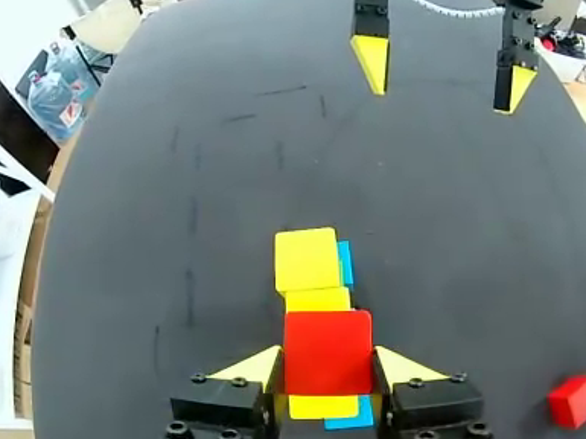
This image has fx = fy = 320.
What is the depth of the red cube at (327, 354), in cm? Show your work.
Real span ≈ 3.0 cm
Endpoints: (283, 355), (372, 353)
Span in the image = √((372 - 283)² + (355 - 353)²) = 89 px
Depth = focal length · real span / span in the image = 320 · 3.0 / 89 = 10.8 cm
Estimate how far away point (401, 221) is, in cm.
25.7
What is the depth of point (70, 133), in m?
1.422
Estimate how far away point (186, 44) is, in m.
0.399
